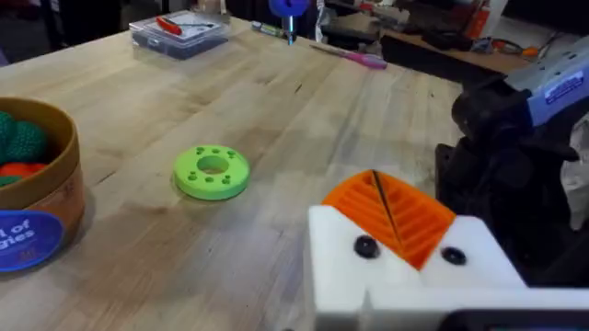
The spot at [387, 280] appears at a camera distance of ten centimetres.
In this image, the depth of the spot at [352, 75] is roughly seventy-nine centimetres.
Weighing the spot at [121, 129] against the spot at [497, 107] for camera distance, the nearer is the spot at [497, 107].
In the comparison between the spot at [144, 315] and the green disc at [212, 172], the closer to the camera is the spot at [144, 315].
From the lens, the spot at [23, 297] is about twenty-six centimetres away.
The estimated distance from the spot at [23, 297] to the green disc at [212, 172] is twenty-one centimetres.
In the real scene, the spot at [497, 107] and the spot at [121, 129] are separated by forty-eight centimetres, point to point.
